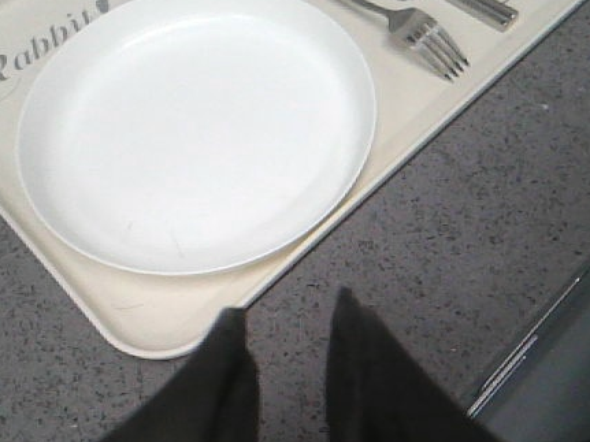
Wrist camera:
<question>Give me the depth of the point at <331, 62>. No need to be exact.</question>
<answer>approx. 0.36 metres</answer>
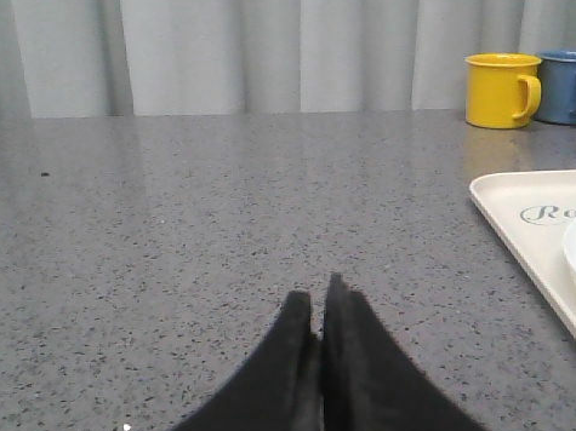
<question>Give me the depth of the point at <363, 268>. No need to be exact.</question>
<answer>approx. 0.34 metres</answer>
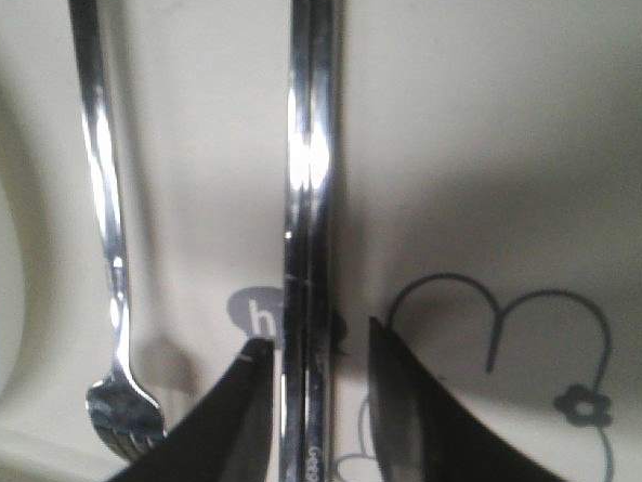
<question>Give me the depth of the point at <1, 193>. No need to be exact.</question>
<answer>approx. 0.14 metres</answer>
